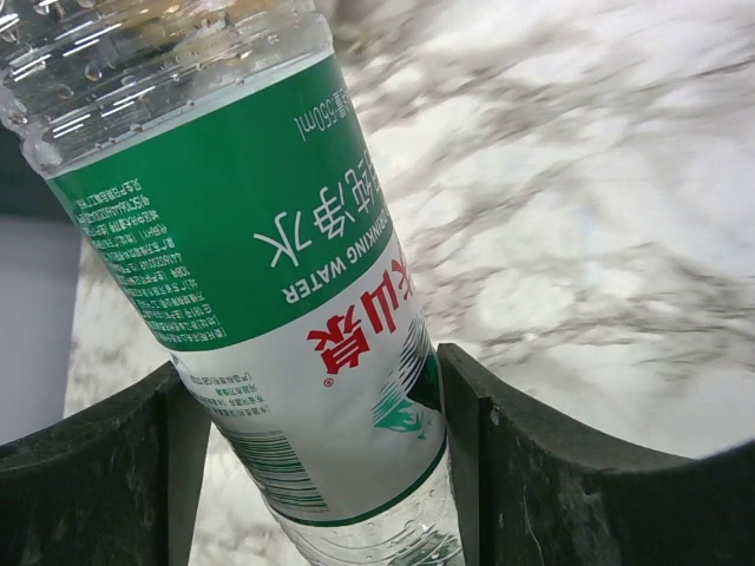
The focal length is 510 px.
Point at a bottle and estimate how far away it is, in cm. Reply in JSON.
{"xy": [258, 260], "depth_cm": 8.7}
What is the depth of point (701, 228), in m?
0.284
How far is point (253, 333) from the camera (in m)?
0.092
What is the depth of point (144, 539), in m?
0.089
